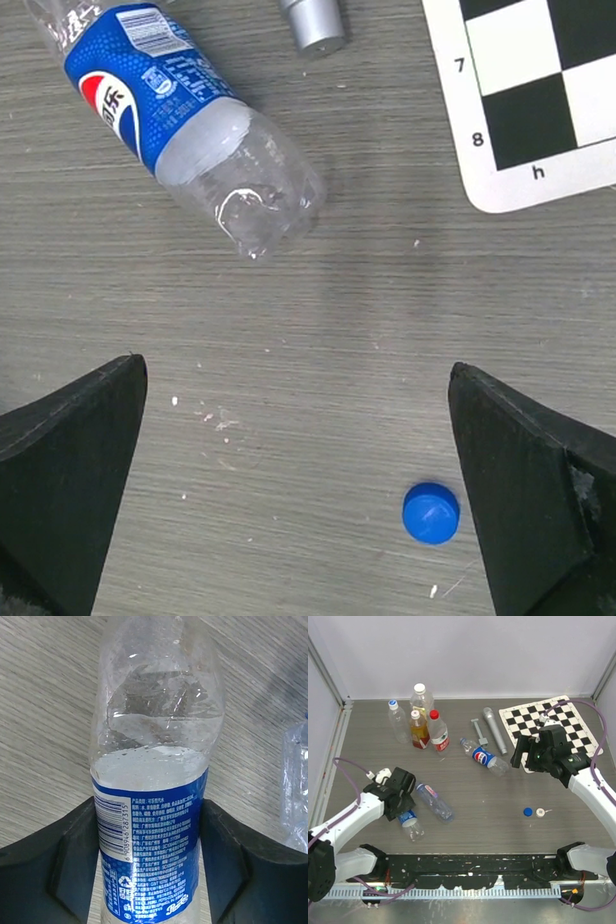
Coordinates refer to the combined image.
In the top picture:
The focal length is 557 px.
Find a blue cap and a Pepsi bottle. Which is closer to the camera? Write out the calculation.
Blue cap: pixel (432, 512), depth ≈ 29.2 cm
Pepsi bottle: pixel (167, 103), depth ≈ 26.0 cm
Depths: 26.0 < 29.2
Answer: Pepsi bottle
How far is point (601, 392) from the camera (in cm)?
27.3
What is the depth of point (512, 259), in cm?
27.7
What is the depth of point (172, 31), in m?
0.283
